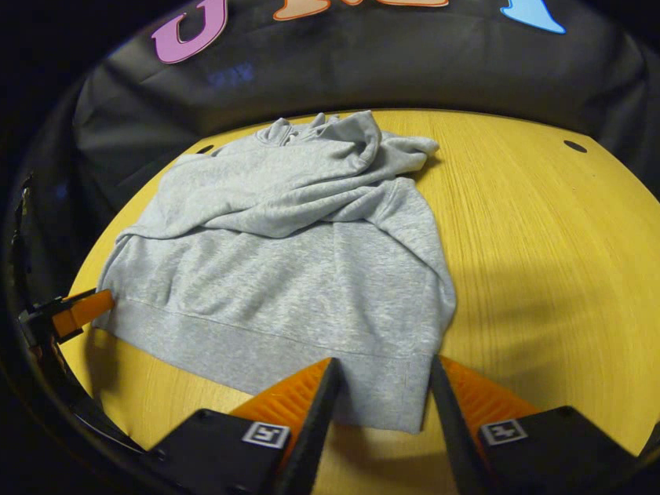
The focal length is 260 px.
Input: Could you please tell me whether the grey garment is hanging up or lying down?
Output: The grey garment is lying down on the table.
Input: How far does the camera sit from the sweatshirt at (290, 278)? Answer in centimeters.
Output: Approximately 19.7 centimeters.
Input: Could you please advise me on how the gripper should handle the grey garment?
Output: Pinch the fabric gently by its hem and lift it slowly so that it doesn't snag or slip.
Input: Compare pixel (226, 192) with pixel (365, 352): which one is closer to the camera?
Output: Pixel (365, 352).
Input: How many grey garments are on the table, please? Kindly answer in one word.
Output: One
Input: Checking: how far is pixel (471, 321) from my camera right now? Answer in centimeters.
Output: Approximately 14.4 centimeters.
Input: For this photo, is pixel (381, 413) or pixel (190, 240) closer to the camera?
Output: Pixel (381, 413).
